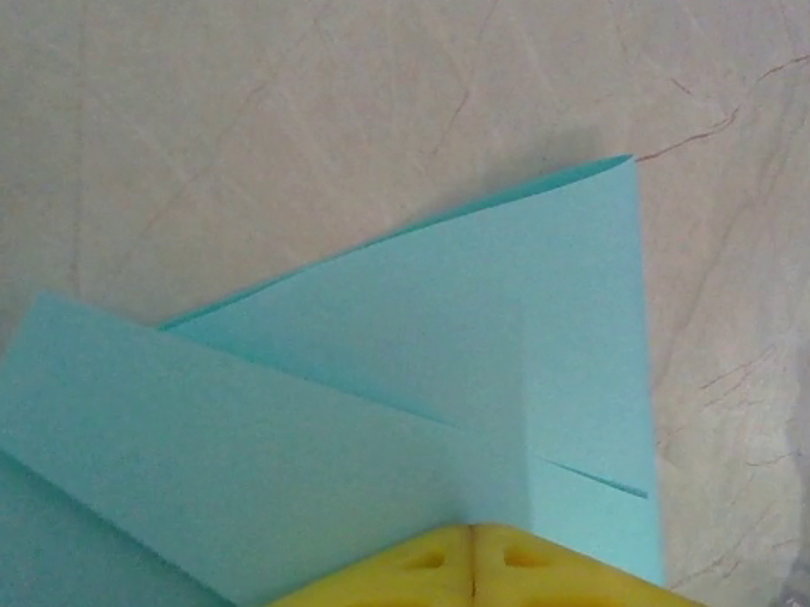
How far must the end effector move forward until its tips are level with the plane located at (x=494, y=322)? Give it in mm.

13 millimeters

Could you tell me how far to the left or right the plane located at (x=494, y=322) is from the fingers? Give it in mm.

Right: 3 millimeters

